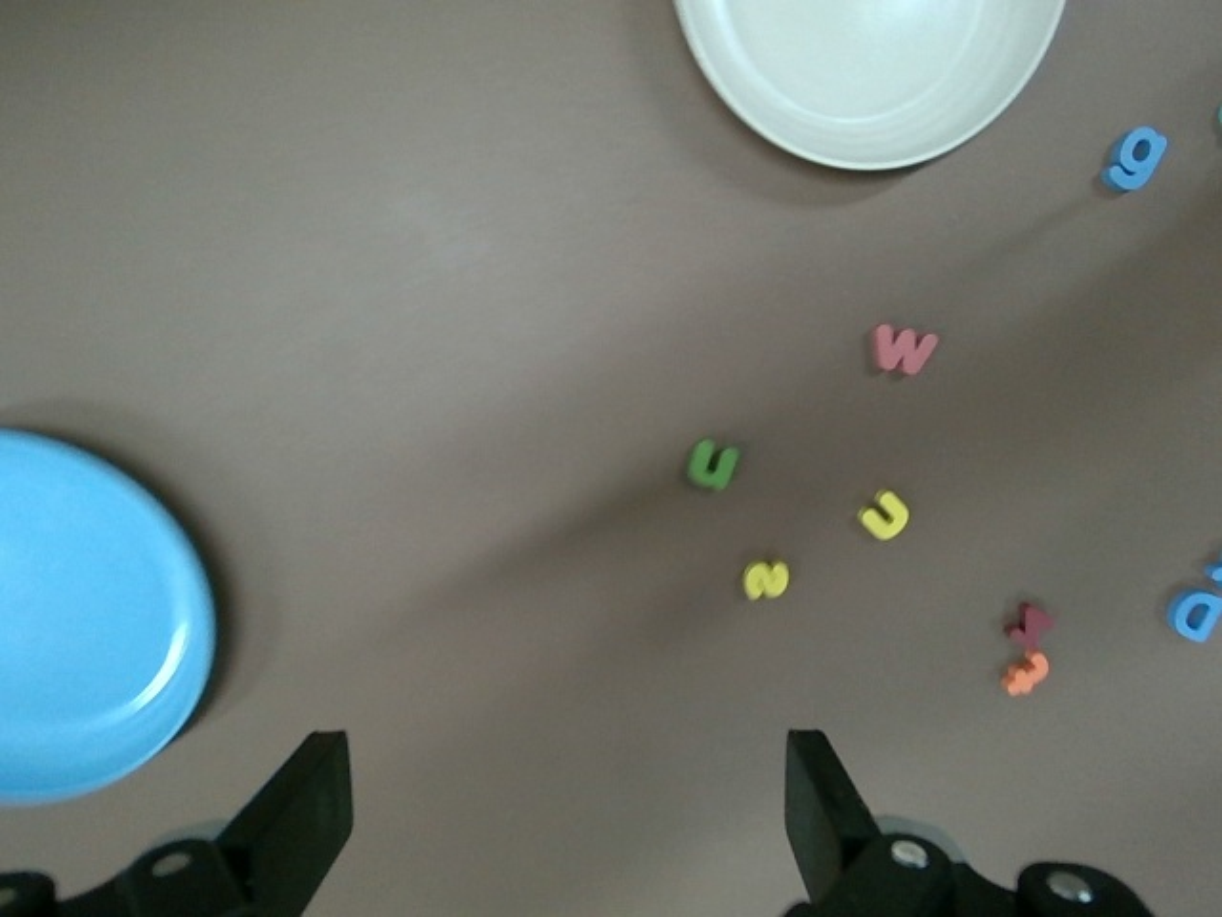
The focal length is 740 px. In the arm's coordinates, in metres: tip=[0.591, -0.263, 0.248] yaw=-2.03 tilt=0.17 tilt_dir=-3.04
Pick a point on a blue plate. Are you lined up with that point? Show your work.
Blue plate: pixel (107, 621)
Going straight down, the gripper lands at: (556, 476)
Offset right in the picture ≈ -0.240 m
Offset up in the picture ≈ -0.065 m
Picture right, in the arm's axes = (cos(yaw), sin(yaw)) = (cos(-2.03), sin(-2.03)) = (-0.443, -0.896)
Picture up, in the arm's axes = (-sin(yaw), cos(yaw)) = (0.896, -0.443)
Move = offset right * picture right + offset up * picture up = -0.240 * (-0.443, -0.896) + (-0.065) * (0.896, -0.443) = (0.048, 0.244) m
New position = tip + move = (0.591, -0.263) + (0.048, 0.244) = (0.639, -0.019) m
Length of the move = sqrt(0.048^2 + 0.244^2) = 0.249 m
Lined up (within 0.02 m)? 0.249 >= 0.02, so no
